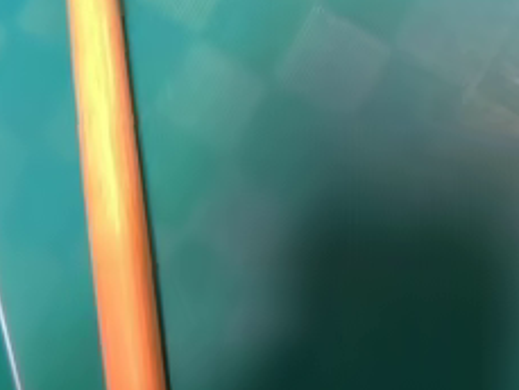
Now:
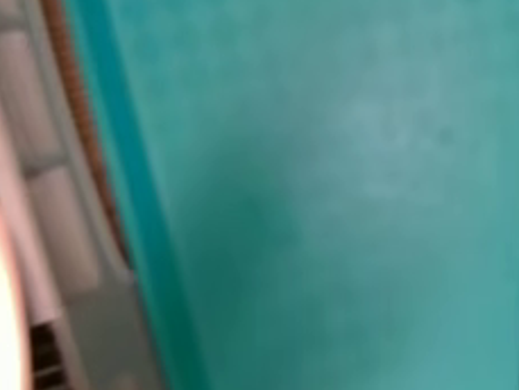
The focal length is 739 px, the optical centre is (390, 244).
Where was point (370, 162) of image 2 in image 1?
out of view
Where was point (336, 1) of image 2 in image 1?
out of view
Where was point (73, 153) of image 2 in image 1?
out of view
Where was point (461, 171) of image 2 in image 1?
out of view
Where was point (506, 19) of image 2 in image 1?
out of view
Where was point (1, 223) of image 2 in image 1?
out of view
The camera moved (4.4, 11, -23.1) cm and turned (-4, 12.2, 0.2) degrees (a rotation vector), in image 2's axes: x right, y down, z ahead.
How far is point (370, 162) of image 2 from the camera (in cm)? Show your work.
In image 1: out of view, so can't triangulate
Estimated depth ≈ 34.6 cm
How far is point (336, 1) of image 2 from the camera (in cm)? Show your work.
In image 1: out of view, so can't triangulate
Estimated depth ≈ 33.9 cm
